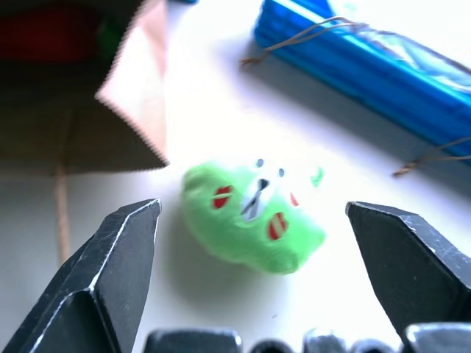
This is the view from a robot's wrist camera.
(1) I'm curious how wide the toy at (244, 212) is.
Solution: Around 6.4 cm, I'd say.
(2) At what distance from the camera does the toy at (244, 212) appear?
Solution: Its depth is about 16.2 cm.
